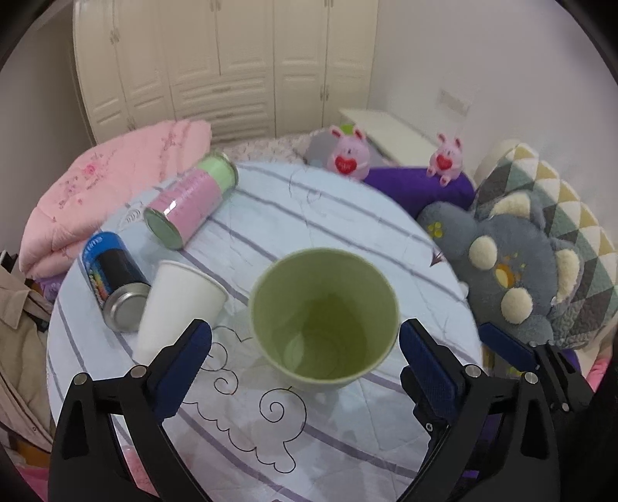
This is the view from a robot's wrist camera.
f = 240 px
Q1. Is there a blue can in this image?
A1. Yes.

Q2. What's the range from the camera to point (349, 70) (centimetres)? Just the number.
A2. 144.5

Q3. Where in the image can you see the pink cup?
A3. No pink cup visible.

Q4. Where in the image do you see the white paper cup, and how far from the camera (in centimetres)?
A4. (178, 305), 16.1 centimetres

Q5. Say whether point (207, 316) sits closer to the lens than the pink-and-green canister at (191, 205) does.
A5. Yes.

